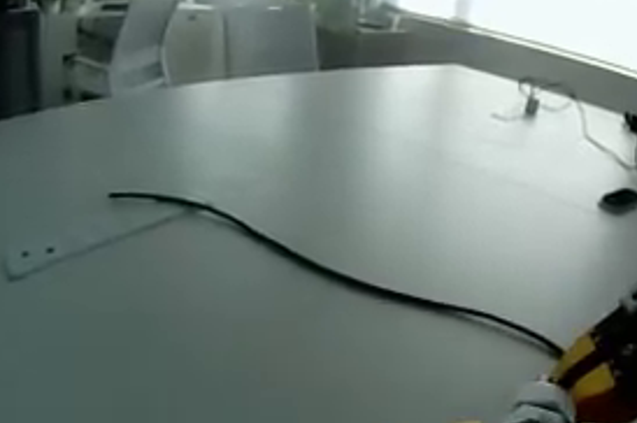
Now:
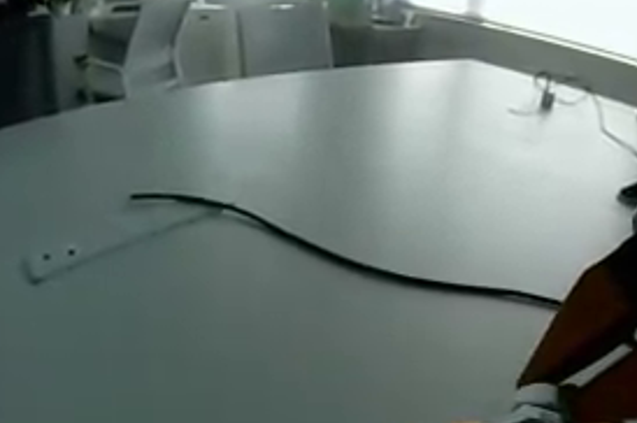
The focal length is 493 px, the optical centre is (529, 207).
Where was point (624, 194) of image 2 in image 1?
[606, 201]
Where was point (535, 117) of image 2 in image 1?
[519, 123]
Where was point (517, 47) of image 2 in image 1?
[503, 53]
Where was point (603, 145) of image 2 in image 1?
[586, 152]
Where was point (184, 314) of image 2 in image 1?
[161, 316]
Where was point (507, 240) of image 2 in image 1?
[488, 246]
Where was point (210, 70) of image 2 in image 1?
[196, 70]
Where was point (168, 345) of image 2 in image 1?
[144, 346]
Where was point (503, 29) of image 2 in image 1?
[489, 34]
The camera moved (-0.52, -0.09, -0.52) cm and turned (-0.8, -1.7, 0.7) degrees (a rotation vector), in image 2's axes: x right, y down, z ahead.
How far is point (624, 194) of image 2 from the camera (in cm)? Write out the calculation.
Same point in image 1: (606, 201)
Lens distortion: small
With the camera's turn undone = (606, 201) rotated by (0.8, 1.7, -0.7) degrees = (621, 193)
Parallax in x = 621 − 624 = -3 px, too small to triangulate
Depth by eye ≈ 91.4 cm
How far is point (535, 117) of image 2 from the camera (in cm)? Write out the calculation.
Same point in image 1: (519, 123)
Lens distortion: small
With the camera's turn undone = (519, 123) rotated by (0.8, 1.7, -0.7) degrees = (533, 116)
Parallax in x = 533 − 535 = -2 px, too small to triangulate
Depth by eye ≈ 136.8 cm
